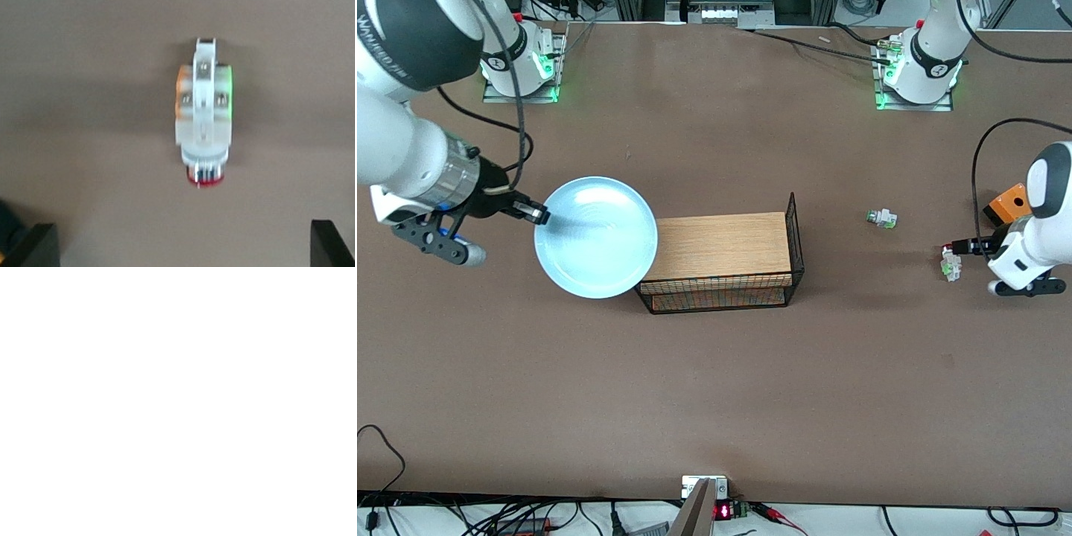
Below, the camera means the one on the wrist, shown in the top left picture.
Prompt: How far laterally do the gripper fingers have to travel to be aligned with the red button seen at [205, 115]? Measure in millimetres.
Response: Right by 6 mm

Prompt: What vertical offset, in the gripper frame, lies between the red button seen at [205, 115] and the gripper's approach axis? Measure in millimetres.
Response: Up by 33 mm

Prompt: Give the along-axis distance from the fingertip plane to the red button seen at [205, 115]. Measure in millimetres.
Response: 62 mm

